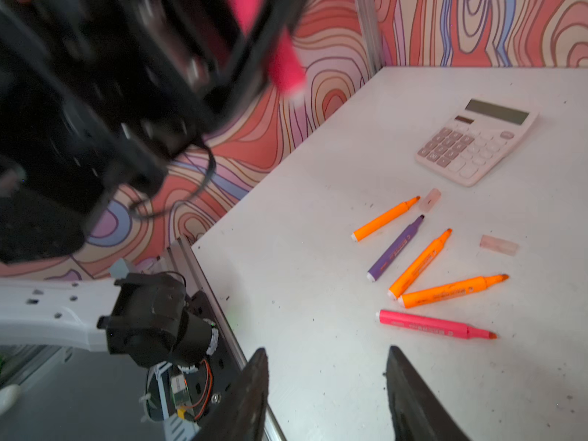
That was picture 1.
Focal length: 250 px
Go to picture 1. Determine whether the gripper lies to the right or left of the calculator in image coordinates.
left

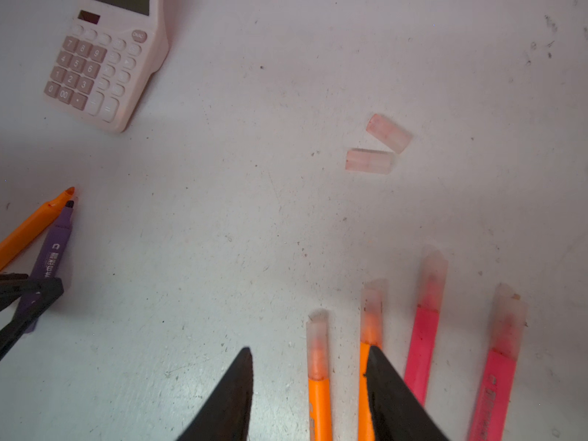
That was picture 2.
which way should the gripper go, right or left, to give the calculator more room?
right

